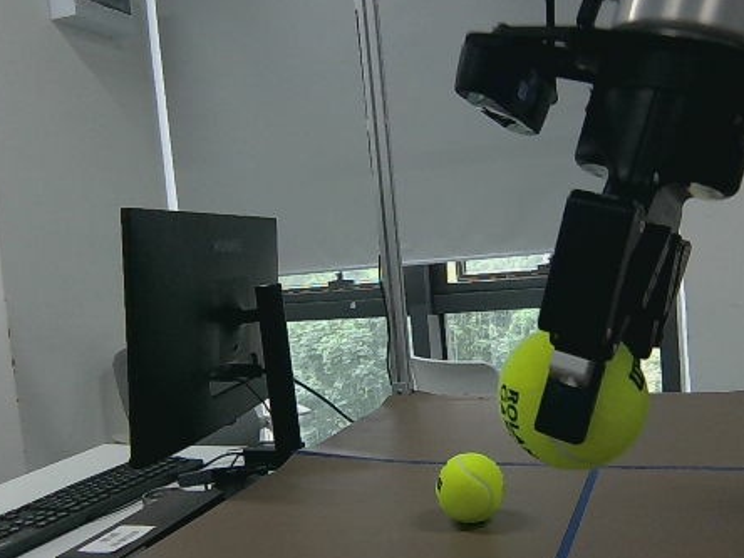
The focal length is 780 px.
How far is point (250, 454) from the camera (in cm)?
133.4
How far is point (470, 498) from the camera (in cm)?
74.2
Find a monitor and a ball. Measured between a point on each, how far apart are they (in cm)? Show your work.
Monitor: at (203, 305), depth ≈ 109.4 cm
Ball: at (471, 478), depth ≈ 74.5 cm
Offset in the image plane ≈ 38.5 cm
Depth offset = 109.4 - 74.5 = 34.9 cm
Straight-line distance = √(offset in the image plane² + depth offset²) = √(38.5² + 34.9²) = 52.0 cm
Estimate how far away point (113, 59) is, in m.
2.529
